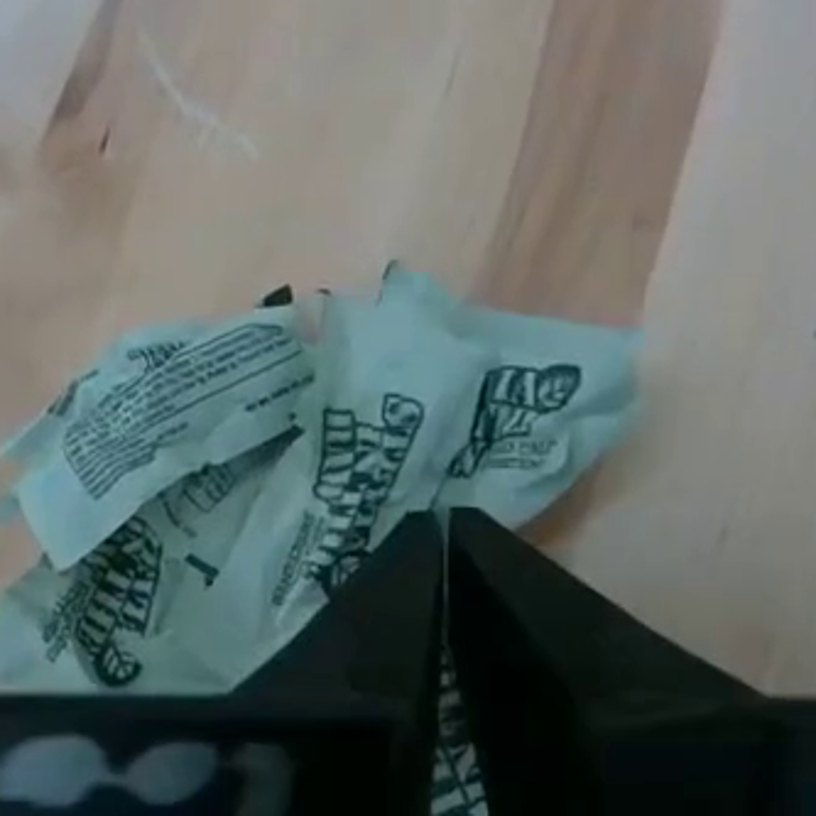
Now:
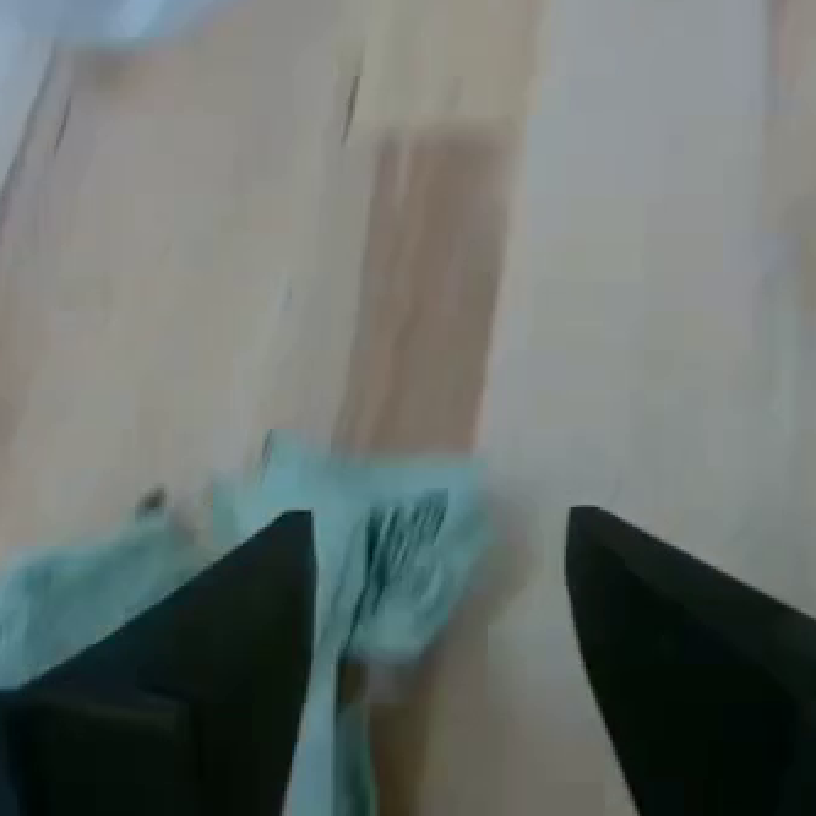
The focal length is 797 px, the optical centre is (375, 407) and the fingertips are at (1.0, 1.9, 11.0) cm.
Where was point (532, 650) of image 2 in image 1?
[652, 535]
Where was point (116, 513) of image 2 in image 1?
[238, 304]
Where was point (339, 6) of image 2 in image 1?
out of view
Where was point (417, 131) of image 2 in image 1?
out of view
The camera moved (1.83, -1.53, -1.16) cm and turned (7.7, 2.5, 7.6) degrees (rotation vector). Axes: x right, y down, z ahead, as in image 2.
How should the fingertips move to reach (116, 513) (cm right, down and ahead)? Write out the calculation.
Match in image 1: (238, 304)
Lens distortion: small
With the camera's turn undone = (238, 304) rotated by (-7.7, -2.5, -7.6) degrees = (198, 432)
Shift in x = 198 - 116 = 82 px
Pixels from centre = 198 - 375 = -177 px
Depth = (focal length * move right - pixels from centre * move ahead) / shift = (797 * 1.83 - (-177) * (-1.16)) / 82 = (1458.51 - 205.32) / 82 = 1253.19 / 82 = 15.3 cm
Right of the camera = (x - centre x) * depth / focal length = (116 - 375) * 15.3 / 797 = -5.0 cm
Down from the camera = (y - centre y) * depth / focal length = (513 - 407) * 15.3 / 797 = 2.0 cm
From the fingertips = (right, down, depth) - fingertips = (-5.0, 2.0, 15.3) - (1.0, 1.9, 11.0) = (-6.0, 0.1, 4.3) cm
Between the fingers? no
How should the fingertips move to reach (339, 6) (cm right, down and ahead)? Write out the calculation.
Match in image 1: out of view, so can't triangulate
Depth by eye ~ 18.8 cm
Right of the camera = (x - centre x) * depth / focal length = (339 - 375) * 18.8 / 797 = -0.8 cm
Down from the camera = (y - centre y) * depth / focal length = (6 - 407) * 18.8 / 797 = -9.5 cm
From the fingertips = (right, down, depth) - fingertips = (-0.8, -9.5, 18.8) - (1.0, 1.9, 11.0) = (-1.8, -11.4, 7.8) cm
Between the fingers? no
